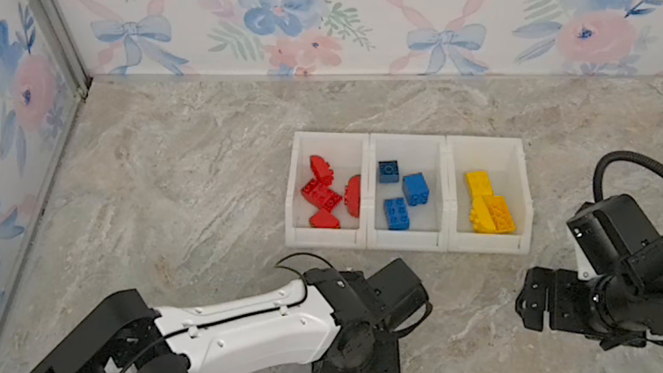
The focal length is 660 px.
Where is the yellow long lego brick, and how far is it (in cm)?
(482, 223), 100.4 cm
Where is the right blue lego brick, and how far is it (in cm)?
(416, 186), 105.2 cm
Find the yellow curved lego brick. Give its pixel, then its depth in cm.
(504, 223), 101.1 cm
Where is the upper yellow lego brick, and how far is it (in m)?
(481, 186), 1.060 m
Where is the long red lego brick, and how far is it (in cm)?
(319, 190), 105.1 cm
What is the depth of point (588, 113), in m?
1.193
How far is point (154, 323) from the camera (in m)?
0.485
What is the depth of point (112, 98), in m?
1.212
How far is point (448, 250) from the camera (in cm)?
97.3
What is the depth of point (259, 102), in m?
1.199
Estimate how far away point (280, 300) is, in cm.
58.2
